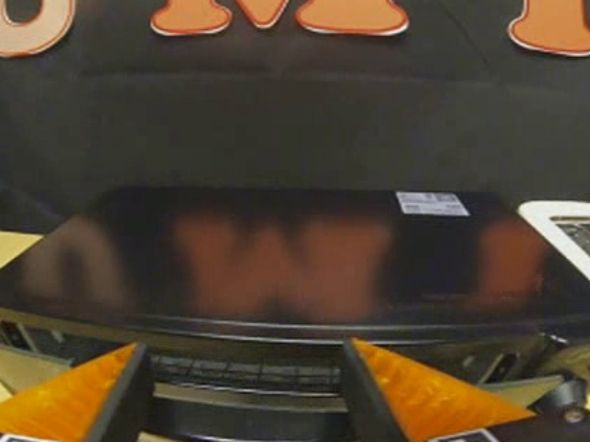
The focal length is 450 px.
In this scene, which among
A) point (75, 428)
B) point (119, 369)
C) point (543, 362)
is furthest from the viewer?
point (543, 362)

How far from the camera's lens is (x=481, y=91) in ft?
2.019

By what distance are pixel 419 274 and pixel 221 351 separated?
0.118 metres

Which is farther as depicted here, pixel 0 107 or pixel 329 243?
pixel 0 107

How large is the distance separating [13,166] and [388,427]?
908mm

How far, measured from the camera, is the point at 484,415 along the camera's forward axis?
3.86 inches

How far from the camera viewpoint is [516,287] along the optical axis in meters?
0.226

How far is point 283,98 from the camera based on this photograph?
65.2 centimetres

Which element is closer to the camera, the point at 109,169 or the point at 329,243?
the point at 329,243

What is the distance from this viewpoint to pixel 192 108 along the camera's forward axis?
672 mm

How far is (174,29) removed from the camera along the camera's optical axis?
0.610 meters

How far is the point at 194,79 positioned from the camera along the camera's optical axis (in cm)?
64.9

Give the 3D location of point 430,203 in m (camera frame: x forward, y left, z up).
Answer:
(0.356, -0.110, 0.015)

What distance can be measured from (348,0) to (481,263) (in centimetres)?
50.0

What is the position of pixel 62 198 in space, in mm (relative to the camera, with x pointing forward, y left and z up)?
(785, 443, 47)

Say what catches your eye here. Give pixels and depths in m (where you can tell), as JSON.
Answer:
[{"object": "pale handle bar", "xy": [236, 397]}, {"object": "black toaster oven", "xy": [289, 257], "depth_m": 0.258}]

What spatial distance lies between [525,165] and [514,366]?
0.563 metres

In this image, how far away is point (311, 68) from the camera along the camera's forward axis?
62.6 centimetres
